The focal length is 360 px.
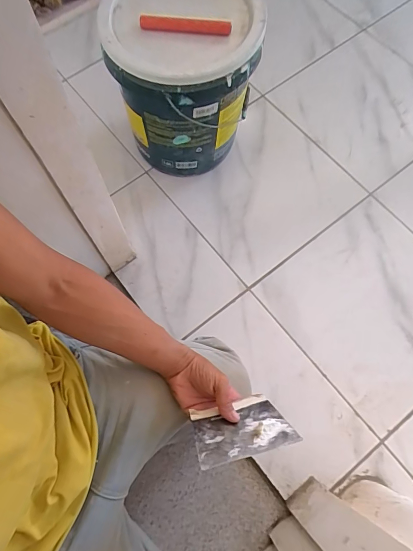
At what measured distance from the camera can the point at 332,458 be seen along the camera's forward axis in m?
0.722

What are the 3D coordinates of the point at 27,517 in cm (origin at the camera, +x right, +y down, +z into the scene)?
(-21.8, 29.4, 42.0)

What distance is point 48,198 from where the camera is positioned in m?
0.488

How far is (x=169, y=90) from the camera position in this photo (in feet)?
2.058

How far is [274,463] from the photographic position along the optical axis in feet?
2.353

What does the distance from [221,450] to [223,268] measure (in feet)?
1.443

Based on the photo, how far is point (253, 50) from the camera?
0.612 metres

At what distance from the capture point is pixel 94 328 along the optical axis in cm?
44.1

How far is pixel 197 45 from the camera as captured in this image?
0.648 m

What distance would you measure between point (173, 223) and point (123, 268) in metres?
0.163

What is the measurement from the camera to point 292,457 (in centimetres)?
72.3

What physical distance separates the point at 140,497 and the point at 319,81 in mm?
1114

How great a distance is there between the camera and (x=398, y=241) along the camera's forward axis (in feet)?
2.948

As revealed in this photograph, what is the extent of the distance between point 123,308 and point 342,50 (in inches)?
40.58

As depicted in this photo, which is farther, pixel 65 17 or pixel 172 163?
pixel 65 17

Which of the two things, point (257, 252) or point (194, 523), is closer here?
point (194, 523)

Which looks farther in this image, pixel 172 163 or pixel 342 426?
pixel 172 163

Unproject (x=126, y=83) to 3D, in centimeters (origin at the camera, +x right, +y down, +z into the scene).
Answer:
(-14.8, -35.2, 65.0)

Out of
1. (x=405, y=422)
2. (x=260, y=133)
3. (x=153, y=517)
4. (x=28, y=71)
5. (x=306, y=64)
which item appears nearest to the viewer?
(x=28, y=71)

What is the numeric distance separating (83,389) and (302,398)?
1.551 feet

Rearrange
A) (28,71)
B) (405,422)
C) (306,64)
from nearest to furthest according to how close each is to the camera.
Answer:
1. (28,71)
2. (405,422)
3. (306,64)

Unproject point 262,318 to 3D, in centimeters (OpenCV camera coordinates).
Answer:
(12.4, 9.7, 81.6)

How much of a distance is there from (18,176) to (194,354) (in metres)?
0.356
